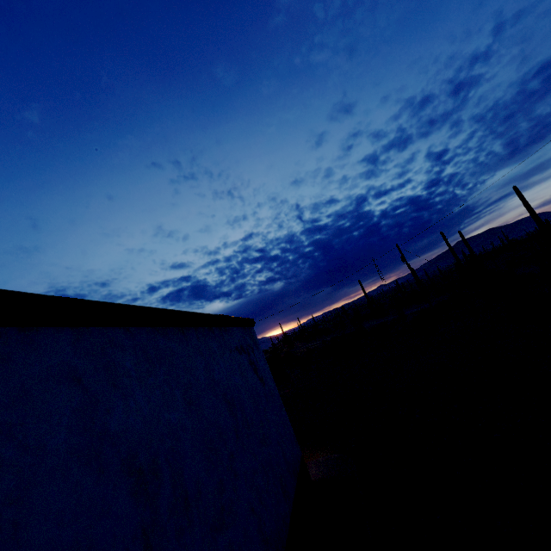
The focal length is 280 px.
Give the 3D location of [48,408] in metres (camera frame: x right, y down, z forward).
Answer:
(-1.71, 1.01, 2.08)

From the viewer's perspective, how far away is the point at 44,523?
1.77 meters

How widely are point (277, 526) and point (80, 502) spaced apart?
4.13 m

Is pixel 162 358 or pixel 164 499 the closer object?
pixel 164 499

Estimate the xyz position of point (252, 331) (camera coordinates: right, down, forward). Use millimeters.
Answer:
(-730, 1778, 8820)

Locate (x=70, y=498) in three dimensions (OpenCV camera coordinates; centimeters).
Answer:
(-147, 159, 197)

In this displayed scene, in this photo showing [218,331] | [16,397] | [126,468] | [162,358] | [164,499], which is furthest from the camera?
[218,331]

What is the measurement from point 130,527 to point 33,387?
141 centimetres

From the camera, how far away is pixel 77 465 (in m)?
2.10

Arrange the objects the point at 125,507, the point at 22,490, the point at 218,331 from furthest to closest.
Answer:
the point at 218,331, the point at 125,507, the point at 22,490

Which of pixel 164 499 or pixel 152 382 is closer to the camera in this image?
pixel 164 499

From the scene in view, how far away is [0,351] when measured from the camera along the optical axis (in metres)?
1.94

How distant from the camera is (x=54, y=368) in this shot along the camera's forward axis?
7.40 feet

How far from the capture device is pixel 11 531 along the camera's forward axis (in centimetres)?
161

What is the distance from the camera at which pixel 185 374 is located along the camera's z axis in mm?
4059

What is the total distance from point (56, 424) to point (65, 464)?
29 cm

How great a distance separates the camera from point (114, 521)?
2.19 metres

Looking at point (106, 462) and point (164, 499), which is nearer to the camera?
point (106, 462)

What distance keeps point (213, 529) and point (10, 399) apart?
2.73m

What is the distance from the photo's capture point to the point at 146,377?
324 cm

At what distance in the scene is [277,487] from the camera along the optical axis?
5.47 m

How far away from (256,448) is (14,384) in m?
4.51

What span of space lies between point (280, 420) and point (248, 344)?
2.22 m
